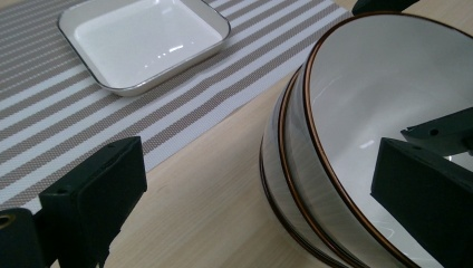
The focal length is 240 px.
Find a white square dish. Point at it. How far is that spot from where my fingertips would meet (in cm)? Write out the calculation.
Where the fingertips would meet: at (257, 150), depth ≈ 11.4 cm
White square dish: at (138, 40), depth ≈ 27.4 cm
Forward = object depth - fingertip depth = 27.4 - 11.4 = 16.0 cm
Right of the fingertips ≈ -12.1 cm
Down from the fingertips ≈ -11.4 cm
Distance = √(forward² + right² + down²) = √(16.0² + (-12.1)² + (-11.4)²) = 23.1 cm
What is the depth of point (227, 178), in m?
0.198
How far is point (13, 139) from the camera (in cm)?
20.9
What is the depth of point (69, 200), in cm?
5.6
